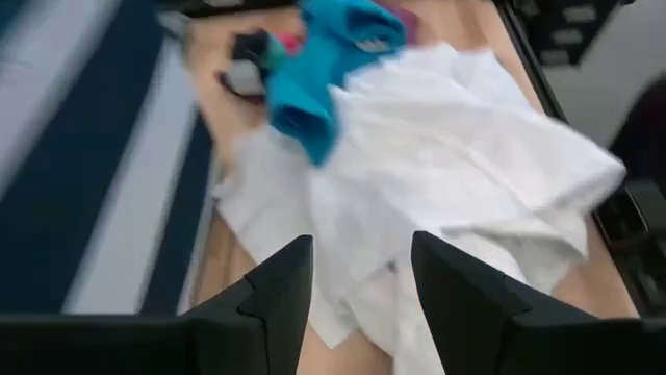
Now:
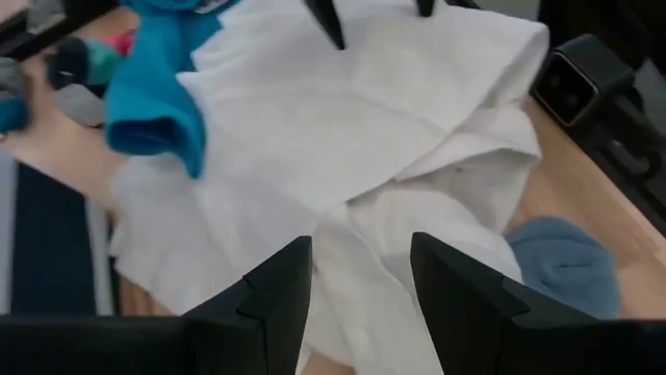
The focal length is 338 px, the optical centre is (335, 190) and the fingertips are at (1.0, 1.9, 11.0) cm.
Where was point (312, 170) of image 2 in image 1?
[420, 197]
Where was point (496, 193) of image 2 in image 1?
[541, 270]
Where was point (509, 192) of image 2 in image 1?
[549, 274]
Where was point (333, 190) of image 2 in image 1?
[432, 217]
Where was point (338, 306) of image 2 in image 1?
[402, 301]
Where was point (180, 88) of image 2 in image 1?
[328, 96]
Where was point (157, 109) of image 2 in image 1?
[315, 108]
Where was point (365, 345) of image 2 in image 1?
[412, 340]
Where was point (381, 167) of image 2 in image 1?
[471, 214]
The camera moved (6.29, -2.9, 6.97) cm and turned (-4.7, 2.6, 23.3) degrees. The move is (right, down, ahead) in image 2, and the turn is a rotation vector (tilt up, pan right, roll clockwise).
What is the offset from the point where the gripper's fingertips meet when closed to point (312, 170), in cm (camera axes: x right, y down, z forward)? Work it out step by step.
Match in image 1: (420, 197)
Lens distortion: small
With the camera's turn undone = (420, 197) rotated by (4.7, -2.6, -23.3) degrees = (395, 139)
Disparity in x = 395 - 312 = 83 px
Pixels from centre = 395 - 335 = 60 px
Depth = (focal length · move right - pixels from centre · move ahead) / disparity = (338 · 6.29 - 60 · 6.97) / 83 = (2126.02 - 418.2) / 83 = 1707.82 / 83 = 20.6 cm
Right of the camera = (x - centre x) · depth / focal length = (312 - 335) · 20.6 / 338 = -1.4 cm
Down from the camera = (y - centre y) · depth / focal length = (170 - 190) · 20.6 / 338 = -1.2 cm
Offset = (right, down, depth) - fingertips = (-1.4, -1.2, 20.6) - (1.0, 1.9, 11.0) = (-2.4, -3.1, 9.6) cm
If I closed now, would that point be between the fingertips? no
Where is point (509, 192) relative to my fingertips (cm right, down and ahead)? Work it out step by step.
Match in image 1: (549, 274)
Lens distortion: small
With the camera's turn undone = (549, 274) rotated by (4.7, -2.6, -23.3) degrees = (537, 159)
Disparity in y = 159 - 192 = -33 px
Pixels from centre = 159 - 190 = -31 px
Depth = (focal length · move down - pixels from centre · move ahead) / disparity = (338 · (-2.9) - (-31) · 6.97) / (-33) = (-980.2 - (-216.07)) / (-33) = -764.13 / (-33) = 23.2 cm
Right of the camera = (x - centre x) · depth / focal length = (509 - 335) · 23.2 / 338 = 11.9 cm
Down from the camera = (y - centre y) · depth / focal length = (192 - 190) · 23.2 / 338 = 0.1 cm
Offset = (right, down, depth) - fingertips = (11.9, 0.1, 23.2) - (1.0, 1.9, 11.0) = (10.9, -1.8, 12.2) cm
If I closed now, would that point be between the fingertips? no
